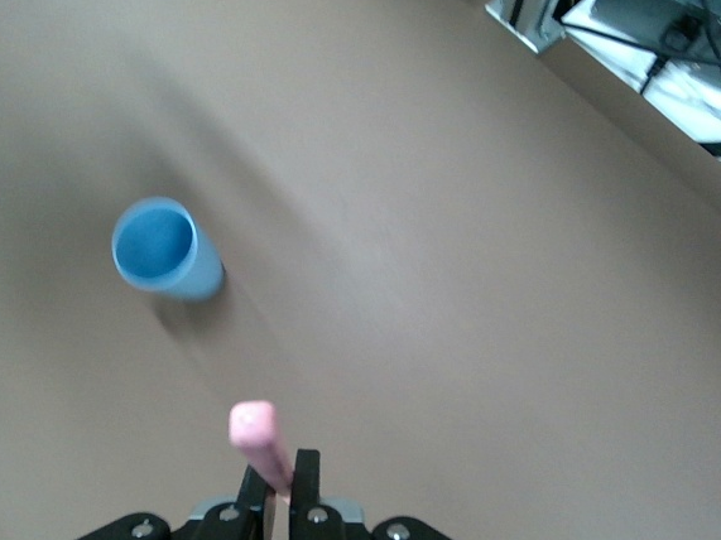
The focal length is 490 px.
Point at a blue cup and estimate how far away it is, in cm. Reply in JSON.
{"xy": [163, 254], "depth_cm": 50.7}
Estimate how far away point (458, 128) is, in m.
0.507
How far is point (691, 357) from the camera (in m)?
0.434
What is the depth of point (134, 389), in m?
0.504
